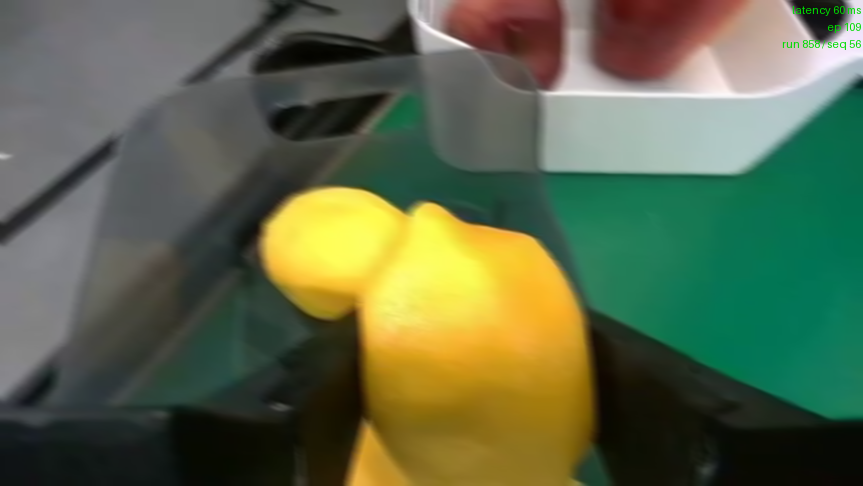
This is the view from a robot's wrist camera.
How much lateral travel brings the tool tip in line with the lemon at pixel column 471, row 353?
left: 3 mm

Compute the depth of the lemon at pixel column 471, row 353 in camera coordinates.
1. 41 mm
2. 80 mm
2. 80 mm

